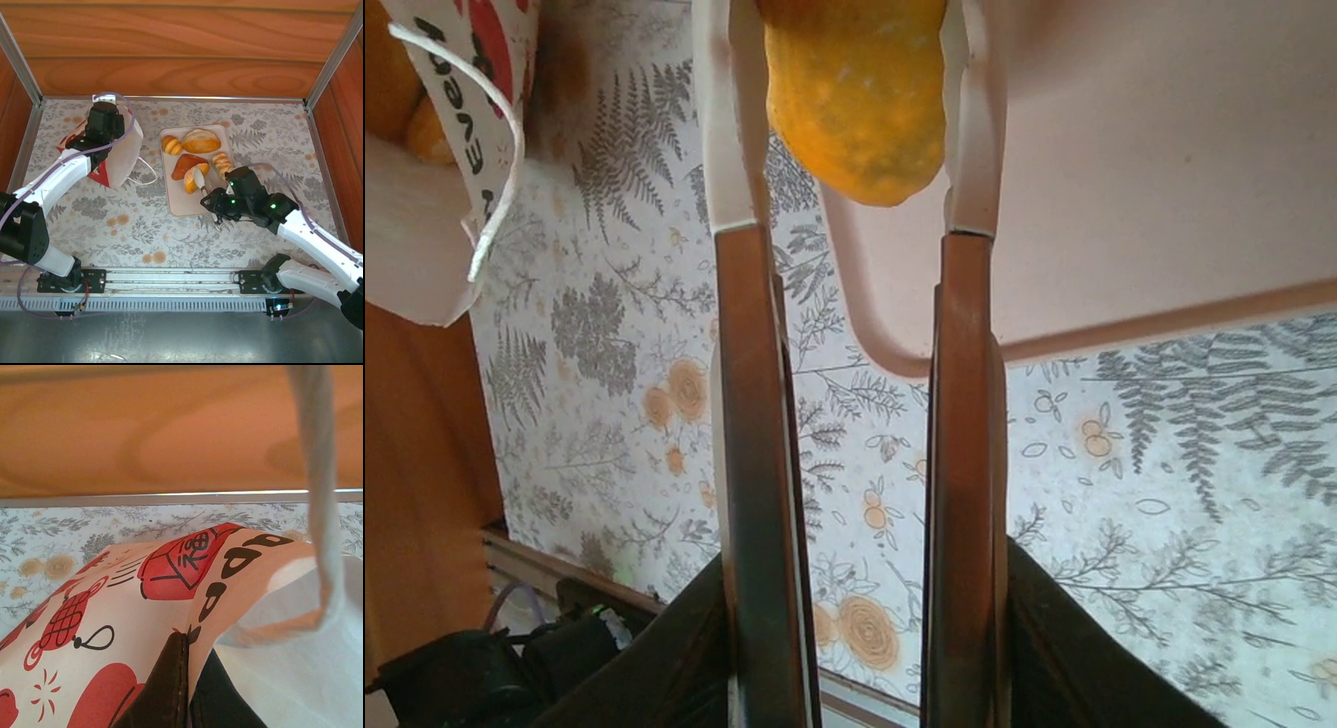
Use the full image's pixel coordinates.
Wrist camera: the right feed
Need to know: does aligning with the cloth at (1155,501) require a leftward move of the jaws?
no

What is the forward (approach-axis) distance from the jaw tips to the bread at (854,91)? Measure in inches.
Something like 2.9 inches.

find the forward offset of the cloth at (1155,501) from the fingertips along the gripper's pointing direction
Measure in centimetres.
Still 8.9 centimetres.

